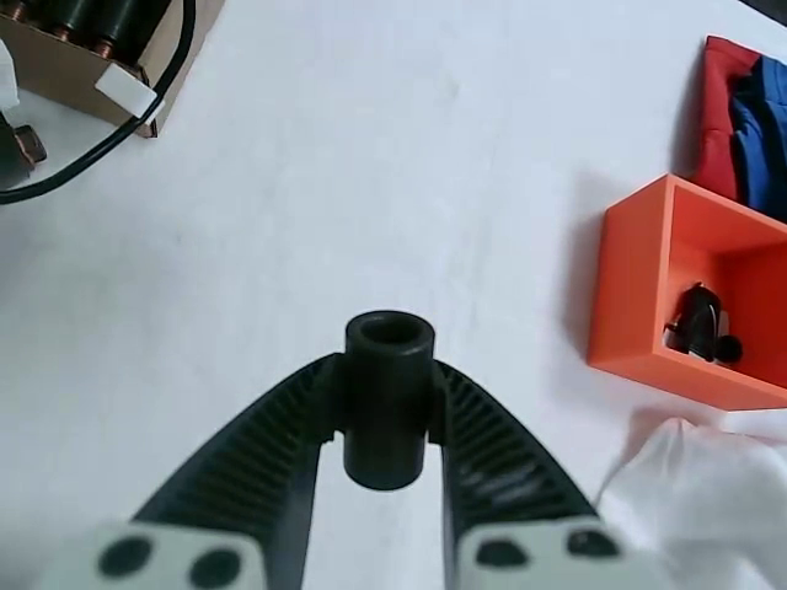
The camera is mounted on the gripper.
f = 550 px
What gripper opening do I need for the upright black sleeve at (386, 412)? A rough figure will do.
About 2 cm
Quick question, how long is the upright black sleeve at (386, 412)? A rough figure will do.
About 4 cm
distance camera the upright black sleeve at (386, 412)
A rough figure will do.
About 12 cm
